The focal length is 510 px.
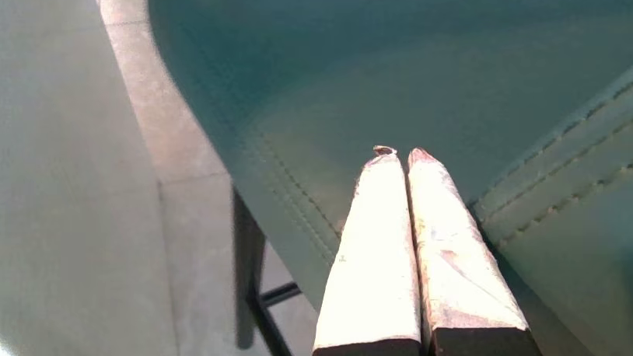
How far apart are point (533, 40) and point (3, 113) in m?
0.36

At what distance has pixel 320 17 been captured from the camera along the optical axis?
10.36 inches

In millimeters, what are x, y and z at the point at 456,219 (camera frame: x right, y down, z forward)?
(30, 9, 105)

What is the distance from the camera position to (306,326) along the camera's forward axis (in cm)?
82.0

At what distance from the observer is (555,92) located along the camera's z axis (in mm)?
239

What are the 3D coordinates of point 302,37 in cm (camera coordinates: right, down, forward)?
(-0.6, -7.0, 25.3)

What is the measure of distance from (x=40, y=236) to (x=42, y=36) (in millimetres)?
228

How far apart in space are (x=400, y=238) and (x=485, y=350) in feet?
0.10

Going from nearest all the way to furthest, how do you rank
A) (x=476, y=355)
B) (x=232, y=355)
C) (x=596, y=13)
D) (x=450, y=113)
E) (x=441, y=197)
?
(x=476, y=355), (x=441, y=197), (x=450, y=113), (x=596, y=13), (x=232, y=355)

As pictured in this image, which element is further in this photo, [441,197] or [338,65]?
[338,65]

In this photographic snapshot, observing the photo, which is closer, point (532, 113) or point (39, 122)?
point (532, 113)

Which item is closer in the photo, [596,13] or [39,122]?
[596,13]

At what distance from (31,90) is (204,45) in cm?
27.7

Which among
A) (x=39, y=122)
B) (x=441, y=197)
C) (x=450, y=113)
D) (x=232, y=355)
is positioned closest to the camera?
(x=441, y=197)

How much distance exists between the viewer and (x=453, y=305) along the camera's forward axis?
8.4 cm

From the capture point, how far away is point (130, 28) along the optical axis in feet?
4.60

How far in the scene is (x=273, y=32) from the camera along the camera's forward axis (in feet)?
0.83

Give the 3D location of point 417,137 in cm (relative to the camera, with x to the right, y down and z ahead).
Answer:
(4.4, -1.8, 21.6)

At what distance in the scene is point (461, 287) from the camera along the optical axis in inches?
3.47

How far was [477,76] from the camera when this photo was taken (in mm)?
244

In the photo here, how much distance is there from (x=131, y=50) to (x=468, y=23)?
1221mm

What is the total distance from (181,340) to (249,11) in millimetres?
665

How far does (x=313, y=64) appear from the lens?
24.1cm
